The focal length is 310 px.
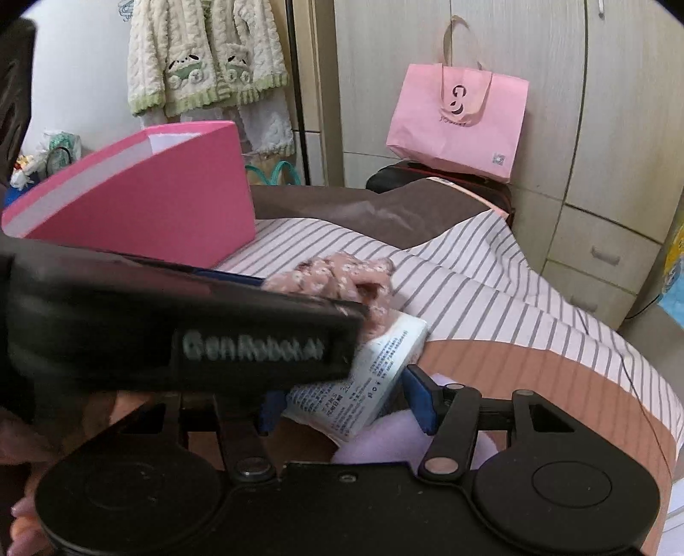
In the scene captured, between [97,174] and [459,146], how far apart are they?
0.69 metres

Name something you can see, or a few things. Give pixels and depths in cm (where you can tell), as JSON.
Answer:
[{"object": "lilac plush", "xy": [384, 440]}, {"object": "white printed tissue pack", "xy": [367, 376], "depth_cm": 14.6}, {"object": "cream cardigan", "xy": [205, 55], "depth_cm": 70.1}]

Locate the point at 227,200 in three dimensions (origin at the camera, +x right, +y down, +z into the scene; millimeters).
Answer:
(-96, -83, 235)

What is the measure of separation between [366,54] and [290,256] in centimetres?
81.1

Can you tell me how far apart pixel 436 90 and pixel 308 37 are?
1.937 feet

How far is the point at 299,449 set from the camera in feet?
0.47

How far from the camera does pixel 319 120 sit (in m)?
1.05

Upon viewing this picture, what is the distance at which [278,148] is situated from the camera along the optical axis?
1144mm

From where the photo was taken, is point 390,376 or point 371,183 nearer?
point 390,376

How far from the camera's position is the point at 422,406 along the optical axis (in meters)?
0.11

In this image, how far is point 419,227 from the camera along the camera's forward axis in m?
0.34

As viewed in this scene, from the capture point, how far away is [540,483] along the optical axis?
45 millimetres

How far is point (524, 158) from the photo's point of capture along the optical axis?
0.67 meters

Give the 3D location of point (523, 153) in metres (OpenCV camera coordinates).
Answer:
(0.458, -0.387, 0.667)

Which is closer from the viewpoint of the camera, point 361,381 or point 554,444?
point 554,444

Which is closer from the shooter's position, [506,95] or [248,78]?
[506,95]

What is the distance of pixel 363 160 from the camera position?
94.9 cm

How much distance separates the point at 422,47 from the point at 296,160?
74.7 cm
